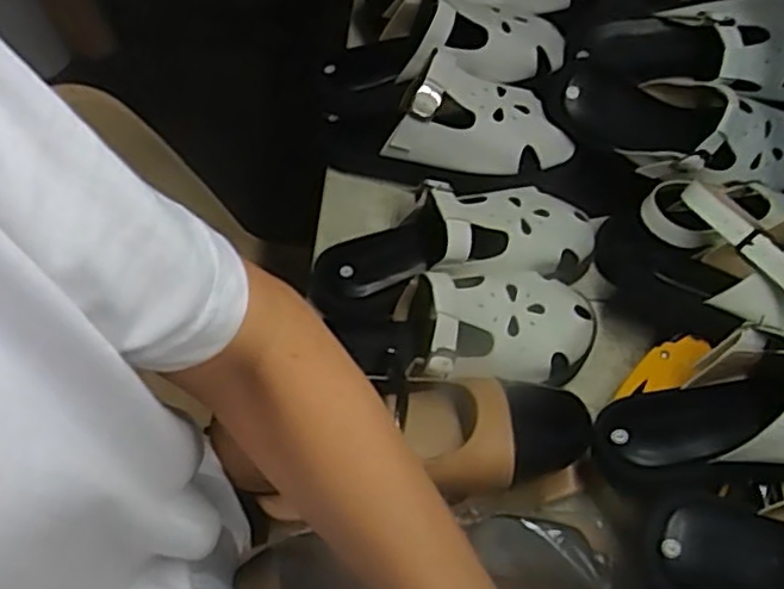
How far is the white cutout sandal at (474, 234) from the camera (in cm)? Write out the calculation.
Opposite edges: (317, 257), (596, 232)
Physical span ≈ 24.7 cm
Span in pixels = sqrt((596 - 317)^2 + (257 - 232)^2) = 280 px
Focal length ≈ 750 px
Distance from the camera = focal length * physical span / span in pixels = 750 * 24.7 / 280 = 66.2 cm
